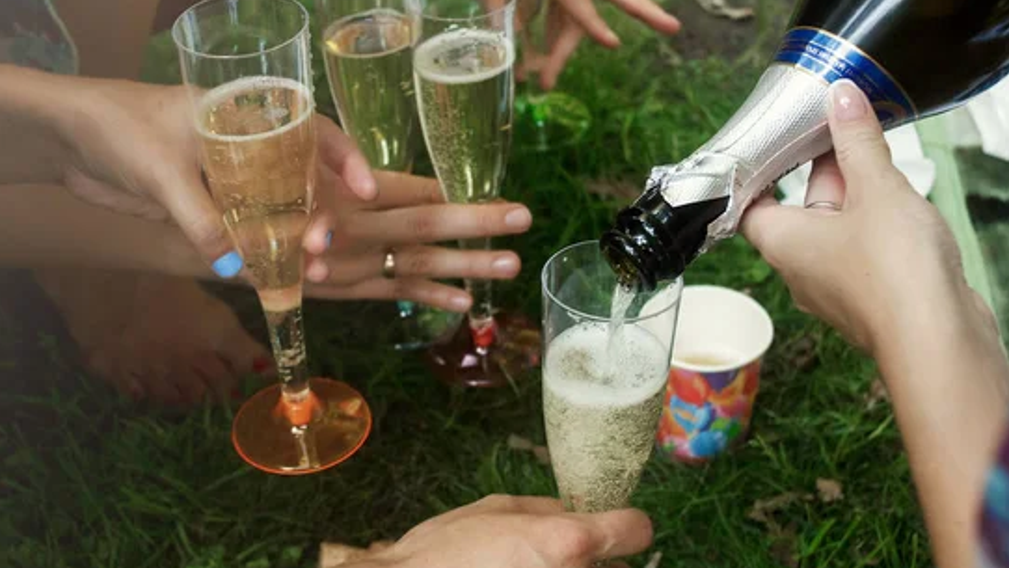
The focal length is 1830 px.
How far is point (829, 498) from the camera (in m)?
0.911
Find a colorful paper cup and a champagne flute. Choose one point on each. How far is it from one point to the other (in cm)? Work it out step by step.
Colorful paper cup: at (713, 373), depth ≈ 89.4 cm
Champagne flute: at (267, 211), depth ≈ 77.2 cm
Difference in the image plane ≈ 21.8 cm
Depth difference = 89.4 − 77.2 = 12.2 cm
Straight-line distance = √(difference in the image plane² + depth difference²) = √(21.8² + 12.2²) = 25.0 cm
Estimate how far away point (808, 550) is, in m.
0.872
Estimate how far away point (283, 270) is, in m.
0.809
